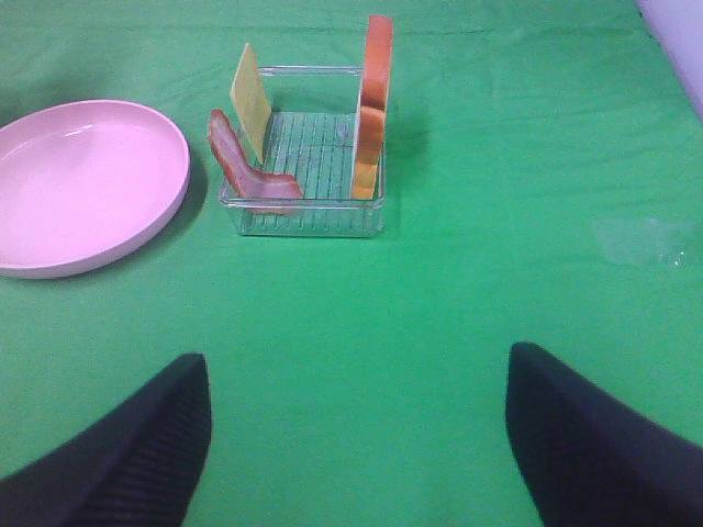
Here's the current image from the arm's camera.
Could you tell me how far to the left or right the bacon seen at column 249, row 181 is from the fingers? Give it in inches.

Best guess: 3.3 in to the left.

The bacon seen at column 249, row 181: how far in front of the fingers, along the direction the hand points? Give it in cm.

Roughly 37.8 cm ahead of the tips.

